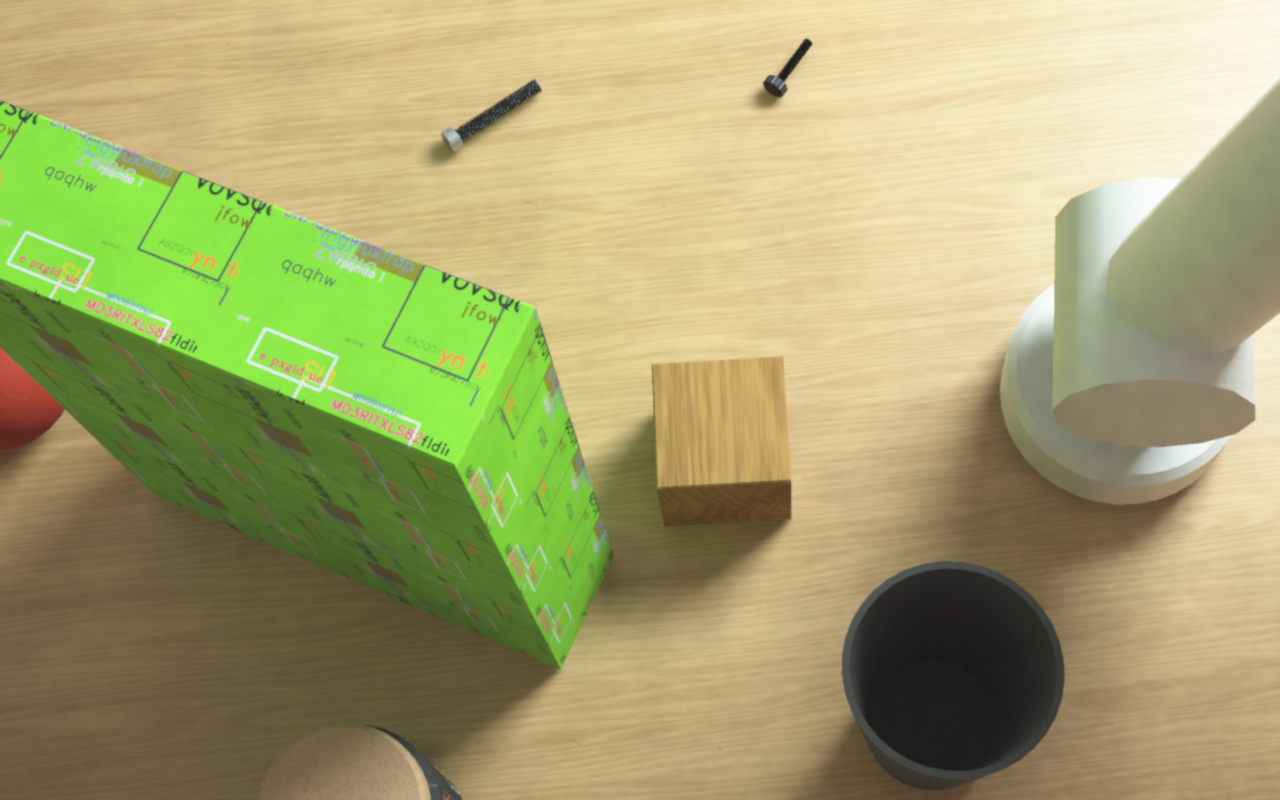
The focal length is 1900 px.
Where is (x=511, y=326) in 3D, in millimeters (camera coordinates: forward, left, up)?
(588, 40, 23)

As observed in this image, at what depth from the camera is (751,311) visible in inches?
35.30

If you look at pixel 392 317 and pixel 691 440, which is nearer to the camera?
pixel 392 317

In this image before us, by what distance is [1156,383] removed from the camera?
732 millimetres

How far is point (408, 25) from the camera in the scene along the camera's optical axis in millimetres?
964

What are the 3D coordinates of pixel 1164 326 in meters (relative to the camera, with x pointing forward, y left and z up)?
(0.723, -0.199, 0.028)

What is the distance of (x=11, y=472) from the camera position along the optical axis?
2.937ft

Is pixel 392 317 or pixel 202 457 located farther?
pixel 202 457

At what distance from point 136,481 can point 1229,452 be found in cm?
50.2

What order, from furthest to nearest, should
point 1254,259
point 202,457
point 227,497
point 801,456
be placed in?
point 801,456 > point 227,497 > point 202,457 > point 1254,259

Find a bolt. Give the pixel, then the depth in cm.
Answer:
[778, 81], 92.5 cm

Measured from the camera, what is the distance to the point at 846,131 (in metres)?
0.926

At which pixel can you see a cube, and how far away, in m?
[721,441], 0.815 m

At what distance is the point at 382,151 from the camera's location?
0.940m

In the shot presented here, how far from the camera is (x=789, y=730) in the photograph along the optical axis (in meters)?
0.827

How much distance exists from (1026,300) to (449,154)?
288 millimetres

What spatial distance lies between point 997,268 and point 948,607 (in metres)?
0.197

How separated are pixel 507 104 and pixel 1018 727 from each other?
1.282ft

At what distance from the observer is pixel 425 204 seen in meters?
0.928
